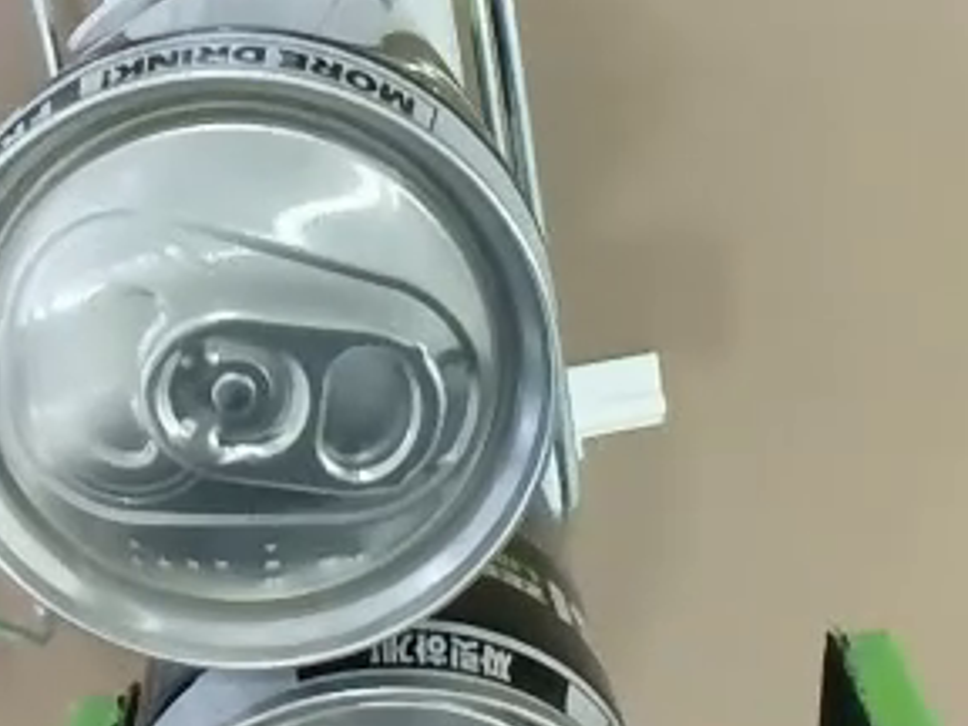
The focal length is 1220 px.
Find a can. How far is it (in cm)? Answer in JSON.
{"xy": [243, 351], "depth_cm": 9.9}
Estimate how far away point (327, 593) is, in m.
0.106
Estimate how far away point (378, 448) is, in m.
0.102
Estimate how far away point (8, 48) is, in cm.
22.6
